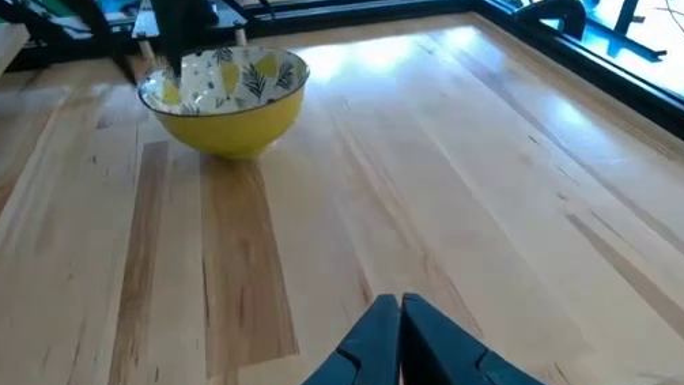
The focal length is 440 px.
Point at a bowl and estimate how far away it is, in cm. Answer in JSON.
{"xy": [245, 74], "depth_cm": 35.5}
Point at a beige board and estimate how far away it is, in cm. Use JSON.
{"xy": [148, 274], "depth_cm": 25.4}
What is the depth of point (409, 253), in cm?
26.0
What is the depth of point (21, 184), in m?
0.323
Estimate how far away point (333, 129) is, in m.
0.369
